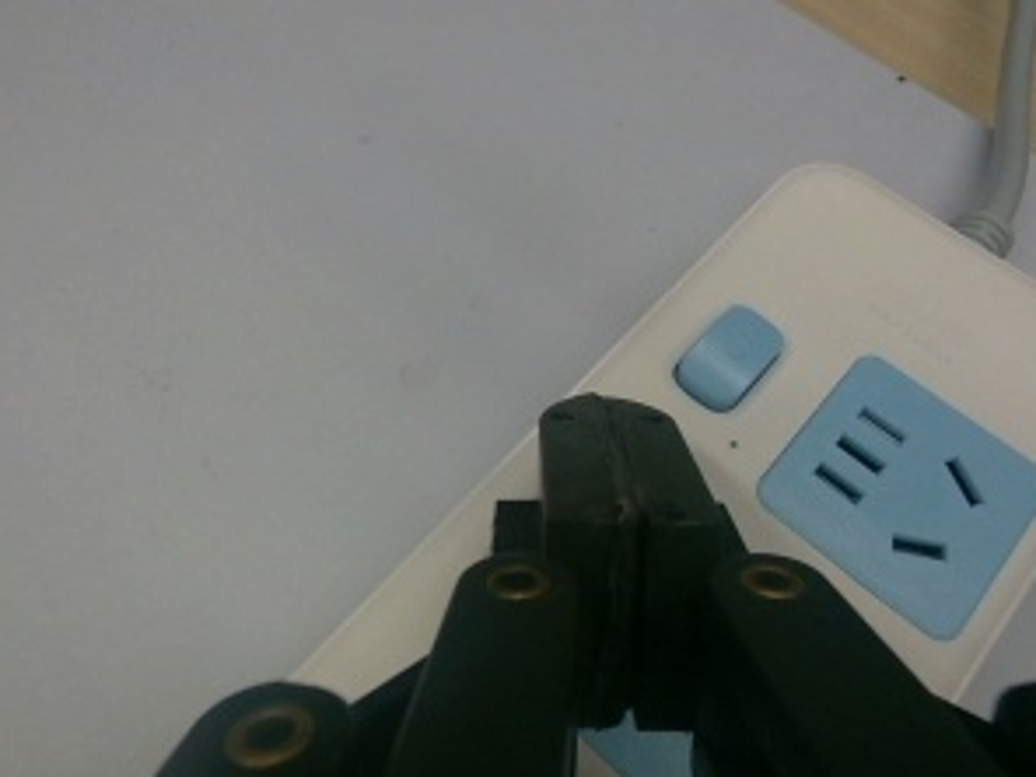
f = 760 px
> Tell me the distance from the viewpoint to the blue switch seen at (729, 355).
Around 4.7 inches.
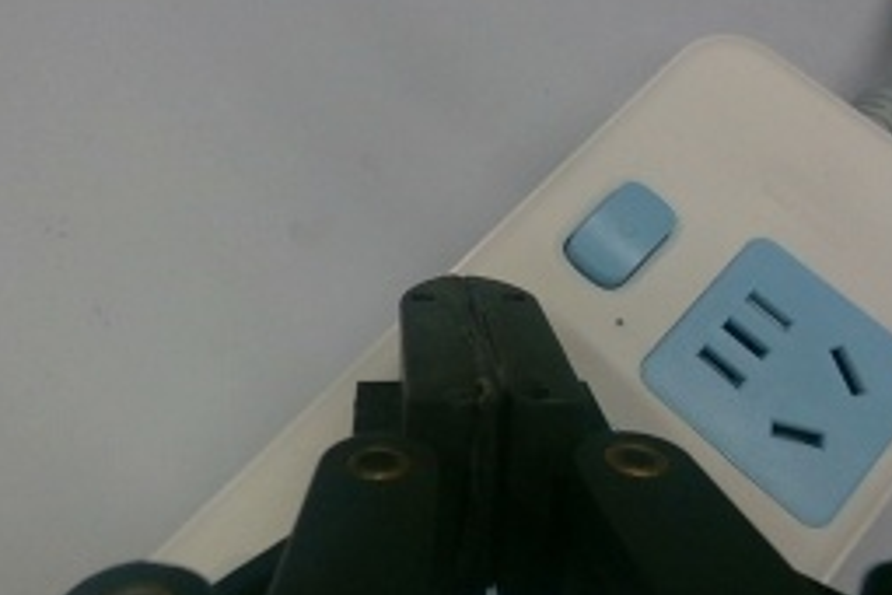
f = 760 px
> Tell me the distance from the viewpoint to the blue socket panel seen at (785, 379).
Around 4.4 inches.
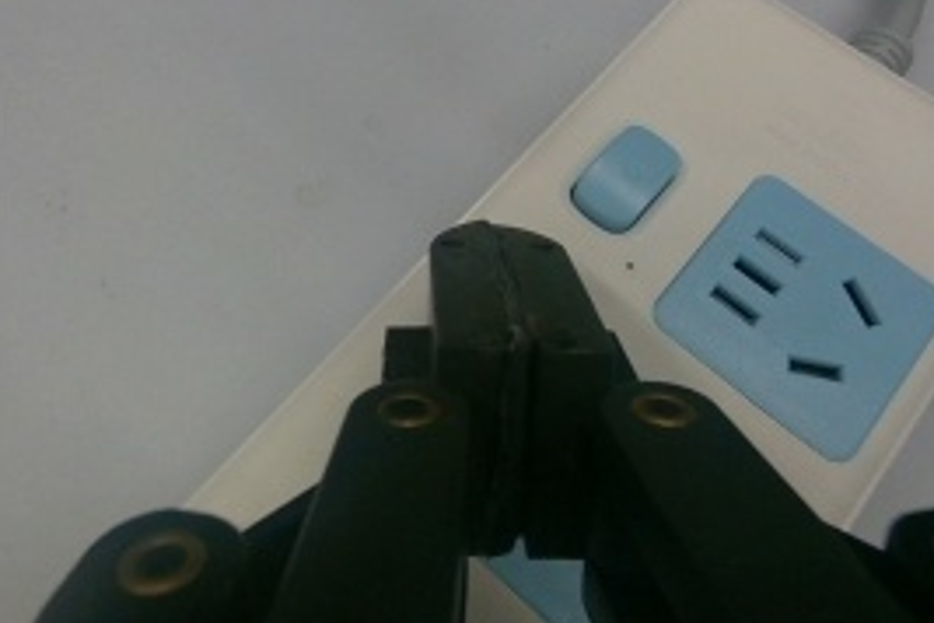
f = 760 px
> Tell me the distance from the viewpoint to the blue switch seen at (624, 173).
Around 4.7 inches.
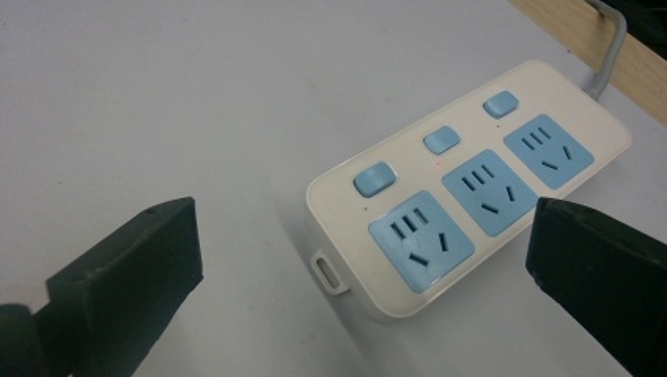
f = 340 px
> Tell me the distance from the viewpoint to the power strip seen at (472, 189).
Around 6.1 inches.
